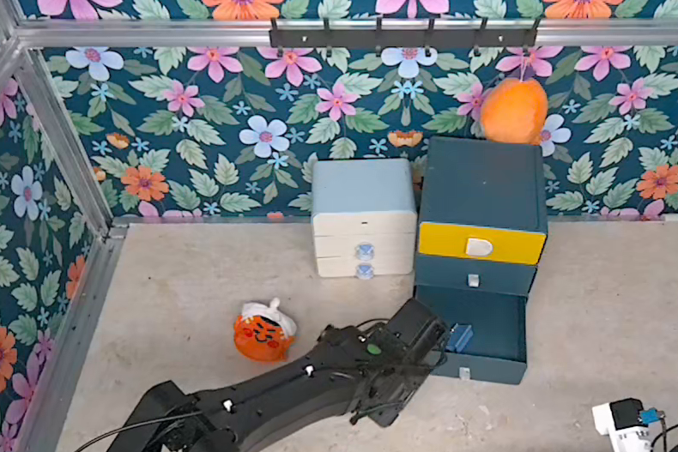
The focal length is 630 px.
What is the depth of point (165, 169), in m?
1.177
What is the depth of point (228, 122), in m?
1.098
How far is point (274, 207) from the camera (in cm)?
124.0
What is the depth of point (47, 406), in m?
1.031
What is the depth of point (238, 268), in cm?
116.0
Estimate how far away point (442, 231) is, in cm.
93.3
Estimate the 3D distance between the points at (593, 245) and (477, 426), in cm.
46.5
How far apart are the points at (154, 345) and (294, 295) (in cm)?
25.3
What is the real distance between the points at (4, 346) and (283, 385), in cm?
63.7
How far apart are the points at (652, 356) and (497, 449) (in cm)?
32.3
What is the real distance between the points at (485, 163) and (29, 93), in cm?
76.9
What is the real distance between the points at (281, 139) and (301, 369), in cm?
63.5
